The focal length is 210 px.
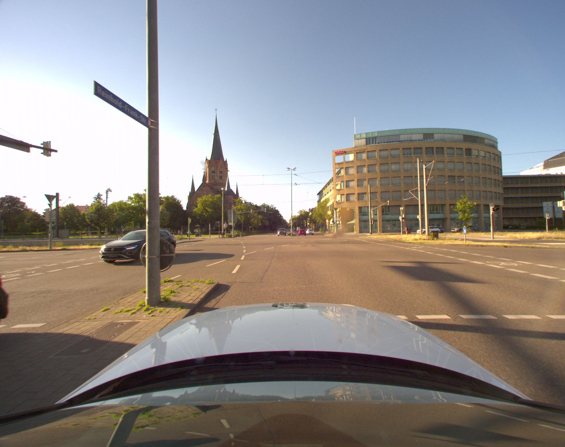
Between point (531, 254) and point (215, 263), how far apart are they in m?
14.6

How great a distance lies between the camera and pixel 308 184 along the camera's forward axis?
22012 millimetres

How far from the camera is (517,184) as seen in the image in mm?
66023

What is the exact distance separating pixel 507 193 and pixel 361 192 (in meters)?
50.9

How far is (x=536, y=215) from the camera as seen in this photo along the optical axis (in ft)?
211

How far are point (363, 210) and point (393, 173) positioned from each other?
11778mm

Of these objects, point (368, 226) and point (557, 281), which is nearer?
point (557, 281)

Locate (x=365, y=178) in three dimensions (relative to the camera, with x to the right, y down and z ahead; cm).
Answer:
(2026, -1101, 5405)

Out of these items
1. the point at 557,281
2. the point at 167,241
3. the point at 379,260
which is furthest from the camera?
the point at 379,260

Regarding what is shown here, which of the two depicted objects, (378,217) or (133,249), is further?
(378,217)

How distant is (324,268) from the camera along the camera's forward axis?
732cm

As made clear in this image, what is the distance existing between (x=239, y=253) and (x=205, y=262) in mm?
3271

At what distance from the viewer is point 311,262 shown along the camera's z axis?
28.2 feet

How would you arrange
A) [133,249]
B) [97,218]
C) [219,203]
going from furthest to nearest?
[219,203]
[97,218]
[133,249]

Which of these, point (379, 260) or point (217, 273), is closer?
point (217, 273)

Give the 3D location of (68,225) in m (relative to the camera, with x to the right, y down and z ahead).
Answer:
(-81.99, 1.31, 79.43)

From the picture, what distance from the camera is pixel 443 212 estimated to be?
53409 mm

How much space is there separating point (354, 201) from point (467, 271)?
50.2 metres

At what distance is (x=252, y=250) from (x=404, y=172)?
2019 inches

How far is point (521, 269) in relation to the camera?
6.77 metres

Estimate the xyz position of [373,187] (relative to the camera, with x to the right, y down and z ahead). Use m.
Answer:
(21.97, -8.75, 53.49)

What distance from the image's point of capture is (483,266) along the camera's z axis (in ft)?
24.0

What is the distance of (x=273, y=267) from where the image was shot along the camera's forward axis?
790cm
